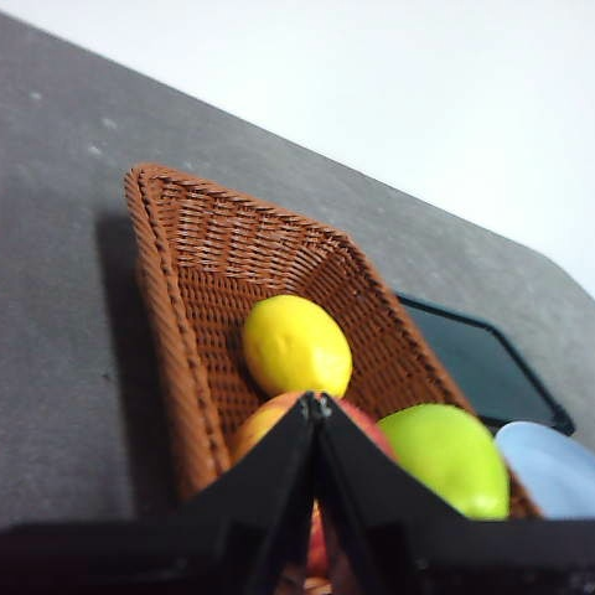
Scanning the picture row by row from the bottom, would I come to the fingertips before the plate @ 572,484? No.
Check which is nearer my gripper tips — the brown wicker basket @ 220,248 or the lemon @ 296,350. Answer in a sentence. In the comparison of the brown wicker basket @ 220,248 and the lemon @ 296,350, the gripper's nearest is the lemon.
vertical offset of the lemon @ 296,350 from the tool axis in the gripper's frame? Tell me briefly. Shift 60 millimetres down.
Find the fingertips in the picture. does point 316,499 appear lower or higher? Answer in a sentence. Point 316,499 is lower in the picture.
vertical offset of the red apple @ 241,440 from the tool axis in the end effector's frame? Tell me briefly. Shift 62 millimetres down.
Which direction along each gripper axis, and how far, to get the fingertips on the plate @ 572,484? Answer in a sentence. Shift 215 millimetres to the right, 240 millimetres down and 275 millimetres forward.
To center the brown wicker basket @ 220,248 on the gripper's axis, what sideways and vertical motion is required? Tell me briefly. You'd move 70 millimetres to the left and 38 millimetres down.
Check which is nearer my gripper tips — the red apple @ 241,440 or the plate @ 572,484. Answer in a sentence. In the comparison of the red apple @ 241,440 and the plate @ 572,484, the gripper's nearest is the red apple.
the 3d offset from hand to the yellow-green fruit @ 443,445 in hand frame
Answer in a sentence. Expressed in the hand's own frame, the displacement to the yellow-green fruit @ 443,445 is 60 millimetres to the right, 86 millimetres down and 109 millimetres forward.
